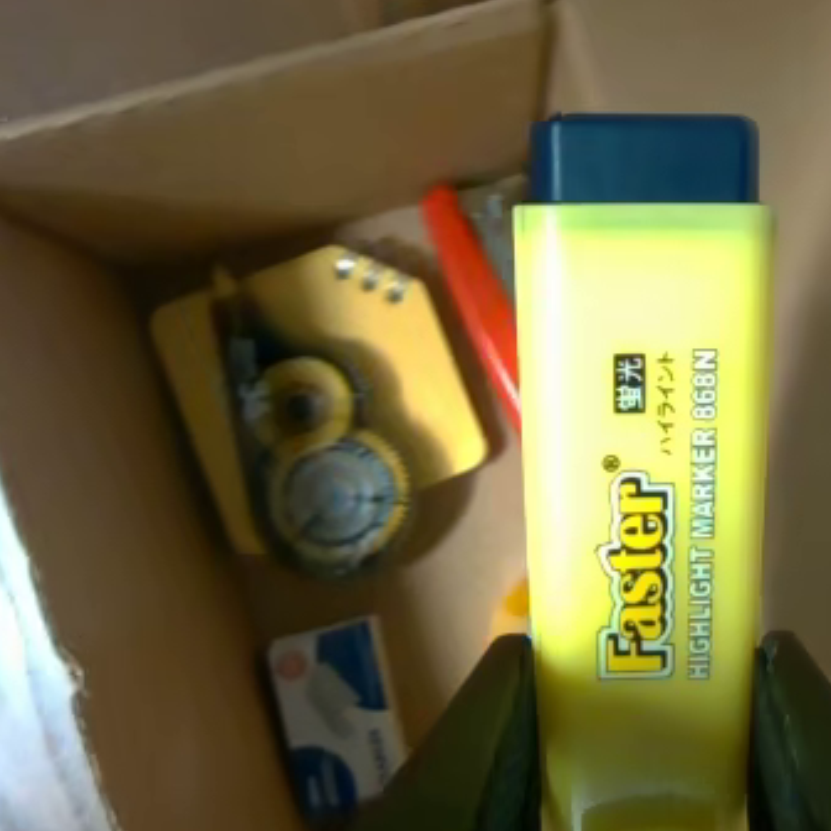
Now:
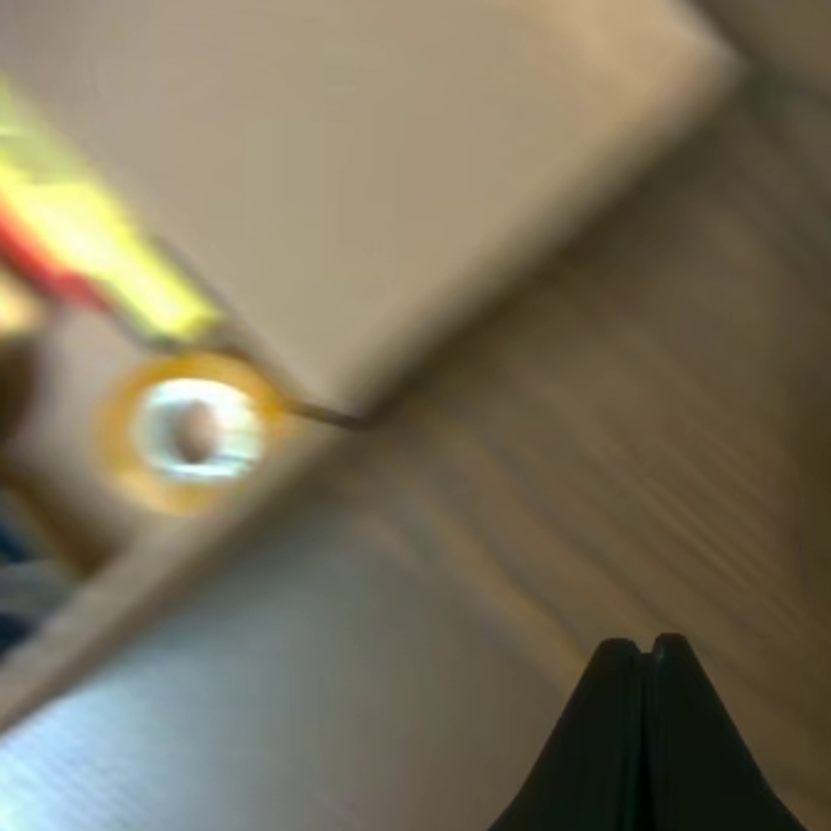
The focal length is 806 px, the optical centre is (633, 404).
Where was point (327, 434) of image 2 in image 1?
hidden
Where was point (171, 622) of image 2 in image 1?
hidden
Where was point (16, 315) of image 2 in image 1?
[466, 456]
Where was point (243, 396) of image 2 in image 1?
hidden
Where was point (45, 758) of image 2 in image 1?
out of view
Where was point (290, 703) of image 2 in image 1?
out of view
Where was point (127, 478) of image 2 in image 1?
hidden
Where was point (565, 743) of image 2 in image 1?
on the gripper
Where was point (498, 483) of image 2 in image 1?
out of view
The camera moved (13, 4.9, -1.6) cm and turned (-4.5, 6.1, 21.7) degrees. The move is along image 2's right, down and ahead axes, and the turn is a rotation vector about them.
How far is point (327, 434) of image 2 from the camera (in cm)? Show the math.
In image 1: hidden, so can't triangulate
Estimated depth: about 29.4 cm
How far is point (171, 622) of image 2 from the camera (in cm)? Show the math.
In image 1: hidden, so can't triangulate
Estimated depth: about 27.8 cm
